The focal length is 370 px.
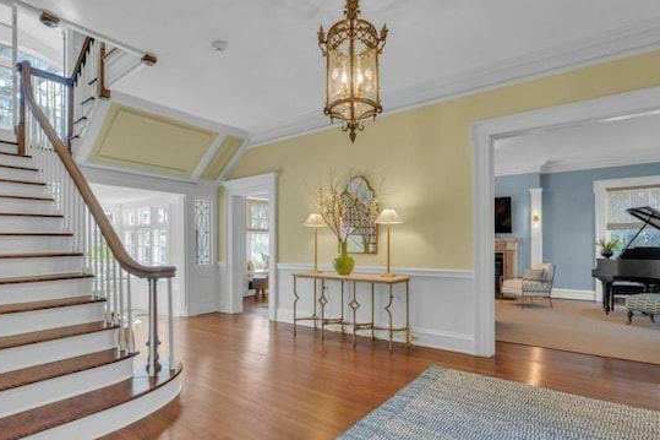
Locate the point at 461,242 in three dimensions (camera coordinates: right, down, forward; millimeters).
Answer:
(1417, 242, 4000)

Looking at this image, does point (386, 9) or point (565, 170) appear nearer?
point (386, 9)

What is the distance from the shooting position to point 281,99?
186 inches

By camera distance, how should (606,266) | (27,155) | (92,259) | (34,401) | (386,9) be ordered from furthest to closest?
1. (606,266)
2. (27,155)
3. (92,259)
4. (386,9)
5. (34,401)

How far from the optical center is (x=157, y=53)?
3.62 m

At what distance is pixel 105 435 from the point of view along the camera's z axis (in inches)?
91.9

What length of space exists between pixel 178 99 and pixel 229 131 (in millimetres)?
1146

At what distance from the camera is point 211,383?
3.20m

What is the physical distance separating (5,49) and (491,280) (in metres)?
7.23

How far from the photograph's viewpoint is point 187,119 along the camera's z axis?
17.2 ft

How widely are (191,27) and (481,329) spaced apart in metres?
3.91

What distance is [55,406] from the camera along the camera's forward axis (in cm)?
237

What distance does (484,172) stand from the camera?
3867mm

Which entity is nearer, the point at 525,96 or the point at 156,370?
the point at 156,370

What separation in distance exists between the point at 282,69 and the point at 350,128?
1820mm

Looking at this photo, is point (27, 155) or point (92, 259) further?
point (27, 155)

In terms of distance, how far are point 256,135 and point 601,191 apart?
6.80 m

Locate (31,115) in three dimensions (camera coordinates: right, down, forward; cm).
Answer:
(-334, -116, 428)

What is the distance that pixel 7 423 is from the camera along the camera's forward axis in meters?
2.15

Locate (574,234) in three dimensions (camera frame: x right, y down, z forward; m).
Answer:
(5.09, 0.31, 7.66)

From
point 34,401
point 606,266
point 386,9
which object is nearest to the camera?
point 34,401

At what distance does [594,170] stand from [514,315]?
3.77m

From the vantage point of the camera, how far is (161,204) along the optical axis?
22.1 ft
